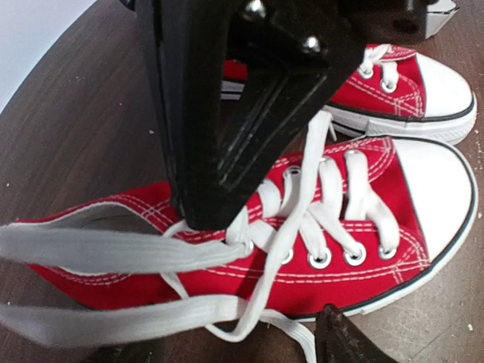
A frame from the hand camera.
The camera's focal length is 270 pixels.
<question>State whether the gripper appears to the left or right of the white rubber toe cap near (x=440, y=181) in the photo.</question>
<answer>left</answer>
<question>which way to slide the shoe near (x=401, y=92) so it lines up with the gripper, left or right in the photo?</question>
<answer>left</answer>
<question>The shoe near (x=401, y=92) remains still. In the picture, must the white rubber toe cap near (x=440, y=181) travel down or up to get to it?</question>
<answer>up</answer>
